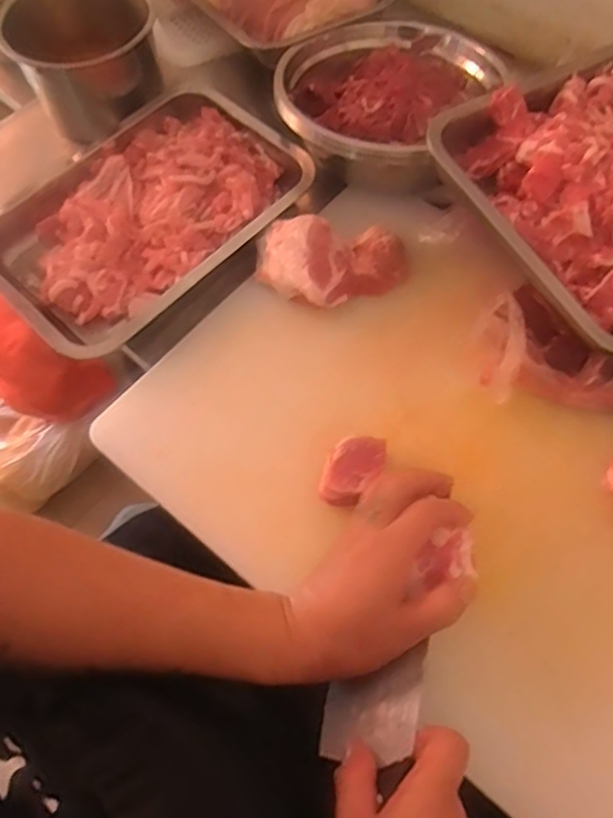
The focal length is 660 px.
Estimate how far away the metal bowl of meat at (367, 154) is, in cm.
68.8
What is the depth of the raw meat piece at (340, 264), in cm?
60.5
